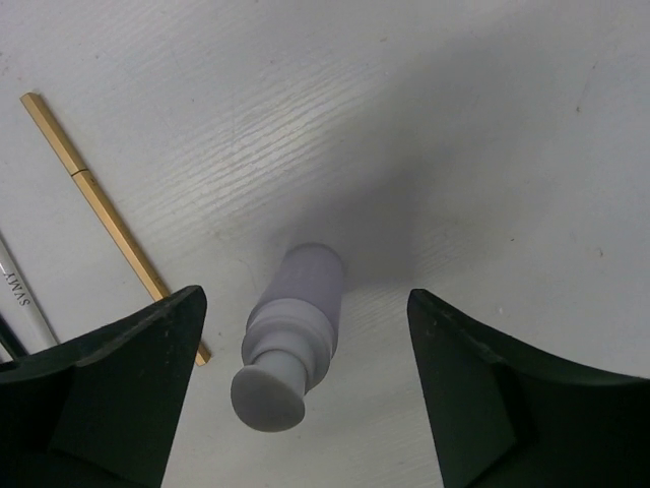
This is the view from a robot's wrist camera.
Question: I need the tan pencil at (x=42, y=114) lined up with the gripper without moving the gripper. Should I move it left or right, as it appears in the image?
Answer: right

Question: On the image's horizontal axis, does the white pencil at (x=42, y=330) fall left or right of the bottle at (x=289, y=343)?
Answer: left

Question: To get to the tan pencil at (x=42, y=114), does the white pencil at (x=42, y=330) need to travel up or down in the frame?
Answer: up

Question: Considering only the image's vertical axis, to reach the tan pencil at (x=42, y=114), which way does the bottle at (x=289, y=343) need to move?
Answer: up

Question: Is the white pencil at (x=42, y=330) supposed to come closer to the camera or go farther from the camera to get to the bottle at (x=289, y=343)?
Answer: closer

